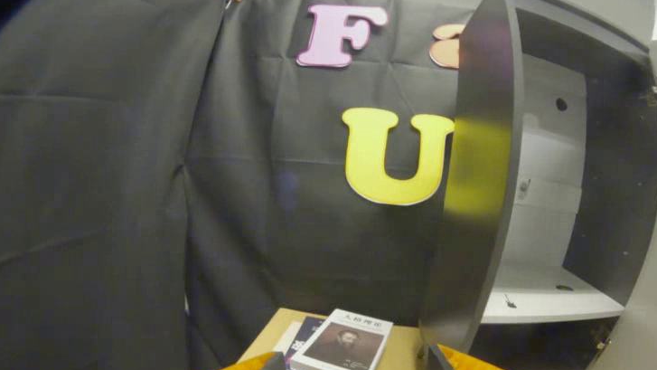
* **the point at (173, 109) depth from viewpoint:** 80.7 cm
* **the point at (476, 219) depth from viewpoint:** 42.3 cm
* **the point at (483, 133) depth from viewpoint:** 43.6 cm
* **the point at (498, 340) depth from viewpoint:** 52.8 cm
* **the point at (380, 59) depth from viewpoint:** 88.1 cm
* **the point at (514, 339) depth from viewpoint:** 51.9 cm
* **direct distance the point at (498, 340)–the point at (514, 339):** 5.1 cm
